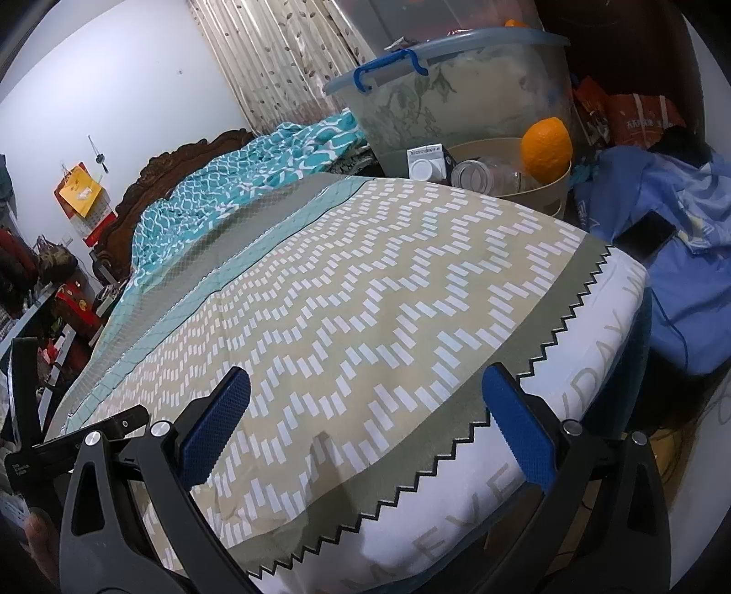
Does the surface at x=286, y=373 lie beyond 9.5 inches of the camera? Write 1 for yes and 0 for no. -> 0
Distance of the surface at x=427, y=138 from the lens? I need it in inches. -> approx. 18.3 inches
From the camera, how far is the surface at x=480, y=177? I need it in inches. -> approx. 9.7 inches
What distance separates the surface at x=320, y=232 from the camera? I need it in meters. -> approx. 0.304 meters
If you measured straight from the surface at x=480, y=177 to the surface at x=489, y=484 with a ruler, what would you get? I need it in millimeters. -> approx. 257 millimeters
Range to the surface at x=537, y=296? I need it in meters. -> approx. 0.133 meters
